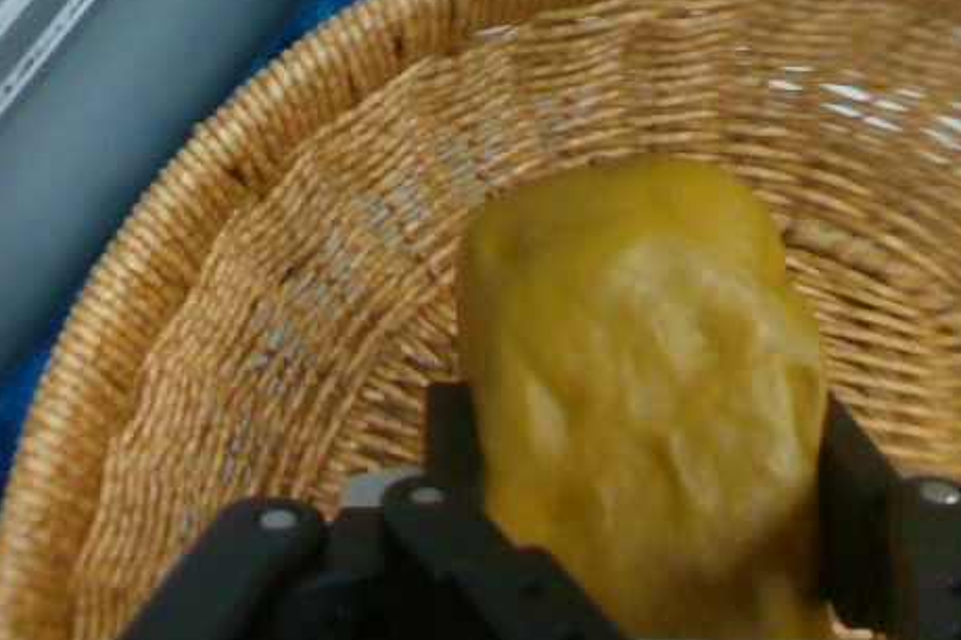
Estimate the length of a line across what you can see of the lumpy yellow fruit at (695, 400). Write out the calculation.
Real size ≈ 4.3 cm
Endpoints: (475, 404), (826, 398)
Apparent size = √((826 − 475)² + (404 − 398)²) = 351 px
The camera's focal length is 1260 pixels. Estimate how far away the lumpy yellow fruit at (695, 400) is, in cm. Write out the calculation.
Depth = focal length × real size ÷ apparent size = 1260 × 4.3 ÷ 351 = 15.4 cm
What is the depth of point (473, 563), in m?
0.117
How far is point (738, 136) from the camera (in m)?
0.281
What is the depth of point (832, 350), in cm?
28.4
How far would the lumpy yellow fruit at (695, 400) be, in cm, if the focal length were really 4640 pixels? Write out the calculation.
Depth = focal length × real size ÷ apparent size = 4640 × 4.3 ÷ 351 = 56.8 cm
